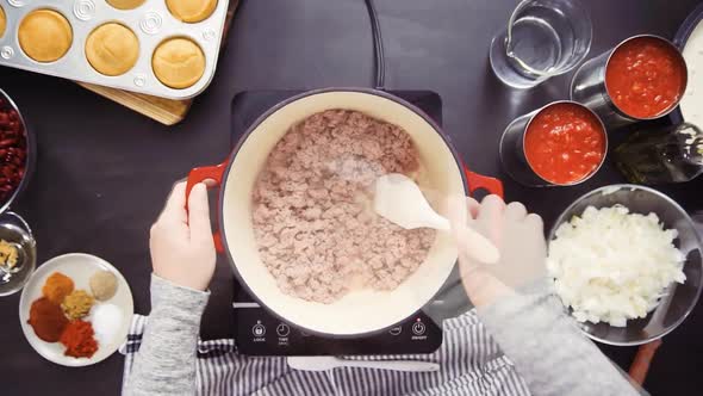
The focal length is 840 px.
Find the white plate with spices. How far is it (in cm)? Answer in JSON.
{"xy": [80, 282], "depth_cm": 95.1}
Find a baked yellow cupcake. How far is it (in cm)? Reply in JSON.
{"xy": [44, 35], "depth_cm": 90.2}
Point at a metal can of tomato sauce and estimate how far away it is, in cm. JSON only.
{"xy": [632, 81], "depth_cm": 90.2}
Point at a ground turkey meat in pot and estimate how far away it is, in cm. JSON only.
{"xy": [334, 208], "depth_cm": 87.1}
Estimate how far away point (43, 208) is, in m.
0.955
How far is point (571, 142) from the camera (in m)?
0.893
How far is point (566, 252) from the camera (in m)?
0.916
